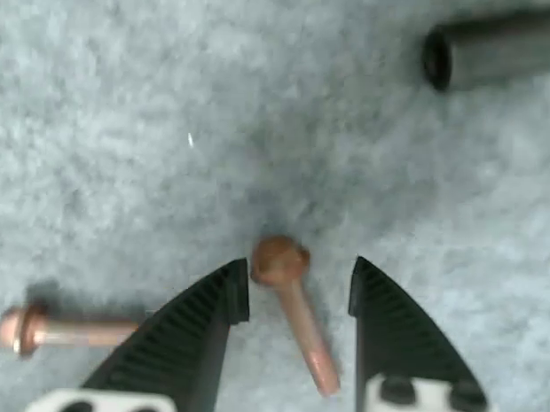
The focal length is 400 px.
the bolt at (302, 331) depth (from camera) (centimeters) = 14.2
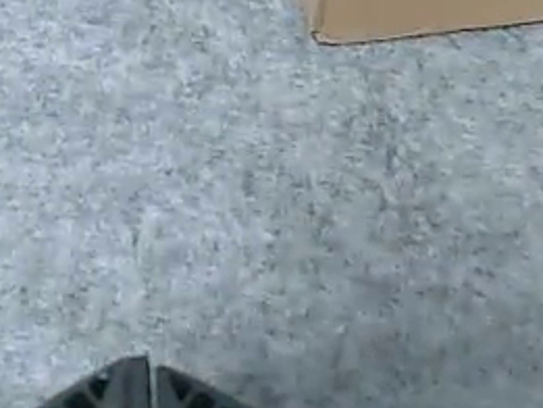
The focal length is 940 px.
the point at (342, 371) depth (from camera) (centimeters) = 18.9
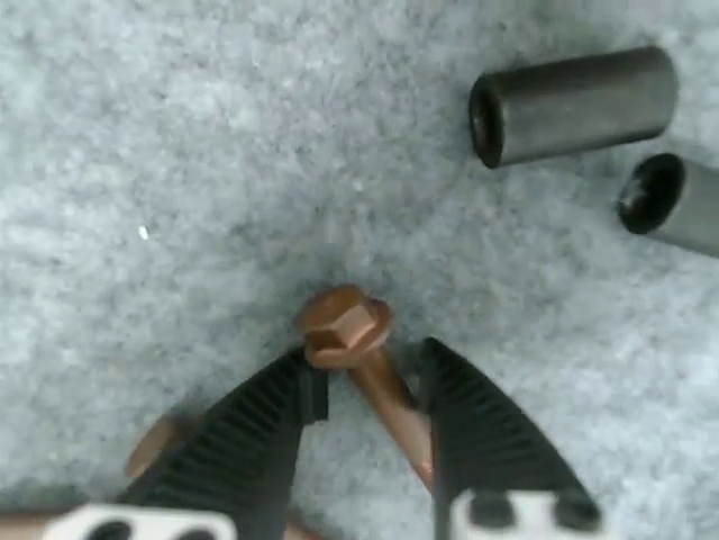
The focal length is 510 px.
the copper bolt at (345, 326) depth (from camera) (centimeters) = 9.7
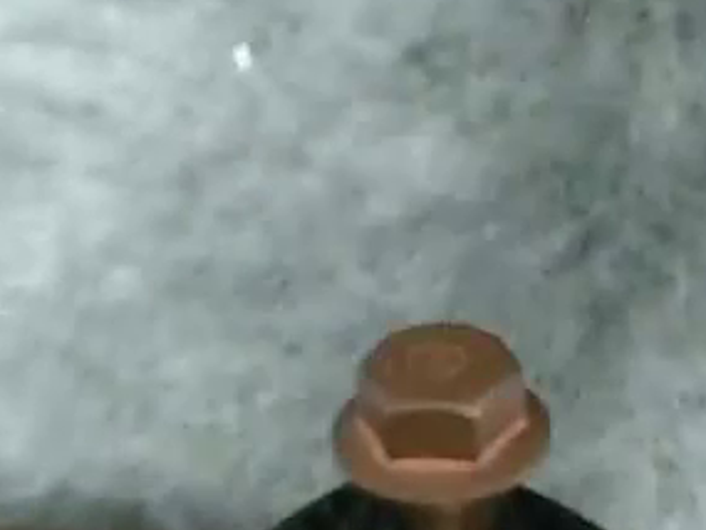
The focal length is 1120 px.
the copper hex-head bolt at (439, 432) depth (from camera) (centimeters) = 10.6
